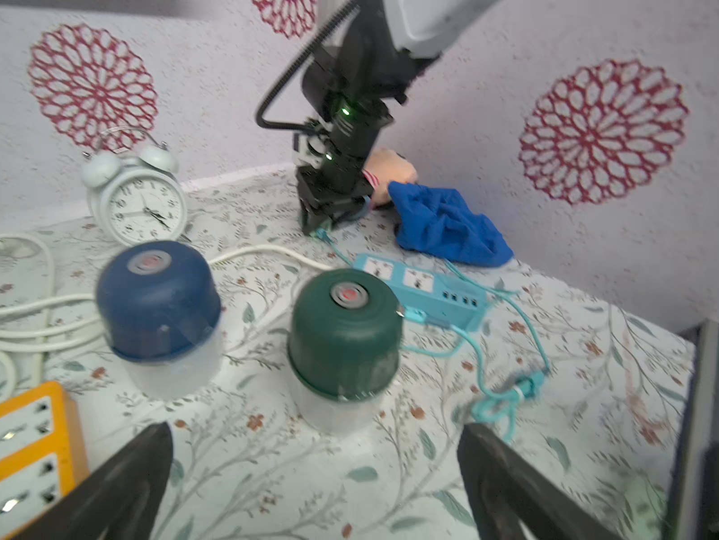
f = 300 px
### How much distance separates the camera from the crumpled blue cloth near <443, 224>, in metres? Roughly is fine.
The depth is 0.46 metres.

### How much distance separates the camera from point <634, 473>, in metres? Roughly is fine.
The depth is 0.27 metres.

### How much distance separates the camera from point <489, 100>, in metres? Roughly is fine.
The depth is 0.53 metres.

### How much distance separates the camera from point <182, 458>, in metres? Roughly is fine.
The depth is 0.22 metres.

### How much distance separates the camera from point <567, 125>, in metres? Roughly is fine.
The depth is 0.47 metres.

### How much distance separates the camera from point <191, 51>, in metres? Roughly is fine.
The depth is 0.49 metres.

